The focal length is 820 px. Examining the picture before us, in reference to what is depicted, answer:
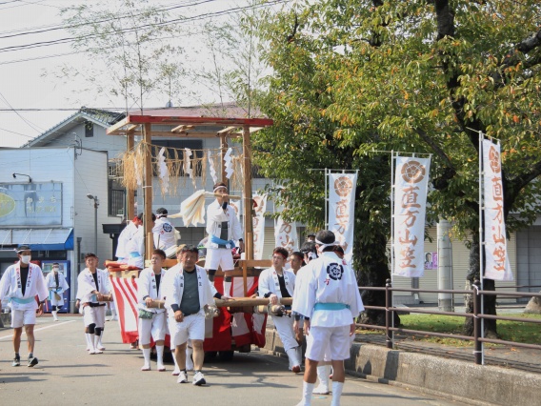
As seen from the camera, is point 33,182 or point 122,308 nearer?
point 122,308

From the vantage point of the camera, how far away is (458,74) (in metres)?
13.7

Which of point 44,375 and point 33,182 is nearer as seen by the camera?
point 44,375

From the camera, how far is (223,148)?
16.0 meters

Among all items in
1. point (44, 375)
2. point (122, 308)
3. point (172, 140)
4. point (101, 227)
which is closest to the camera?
point (44, 375)

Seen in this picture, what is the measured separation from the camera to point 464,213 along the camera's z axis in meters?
15.9

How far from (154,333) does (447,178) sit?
6.09 meters

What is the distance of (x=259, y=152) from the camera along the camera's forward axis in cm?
1861

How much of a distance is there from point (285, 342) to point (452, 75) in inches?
205

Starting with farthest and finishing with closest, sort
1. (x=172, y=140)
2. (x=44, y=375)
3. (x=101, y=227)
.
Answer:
1. (x=101, y=227)
2. (x=172, y=140)
3. (x=44, y=375)

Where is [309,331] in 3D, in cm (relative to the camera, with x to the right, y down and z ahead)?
(46, 152, 969)

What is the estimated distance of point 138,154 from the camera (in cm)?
1492

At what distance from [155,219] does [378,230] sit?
508 centimetres

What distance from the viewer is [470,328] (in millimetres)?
14979

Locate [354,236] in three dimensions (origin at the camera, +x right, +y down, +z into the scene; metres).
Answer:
(1.86, 0.75, 18.06)

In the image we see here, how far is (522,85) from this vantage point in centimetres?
1247

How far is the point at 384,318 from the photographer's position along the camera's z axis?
18413 millimetres

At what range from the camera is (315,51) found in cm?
1770

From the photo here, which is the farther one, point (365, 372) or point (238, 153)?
point (238, 153)

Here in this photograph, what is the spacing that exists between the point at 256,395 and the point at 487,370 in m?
2.92

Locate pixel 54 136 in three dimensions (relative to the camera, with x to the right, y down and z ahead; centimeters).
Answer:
(-1110, -341, 4207)

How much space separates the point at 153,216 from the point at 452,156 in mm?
6136

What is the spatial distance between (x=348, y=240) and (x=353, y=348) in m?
2.96
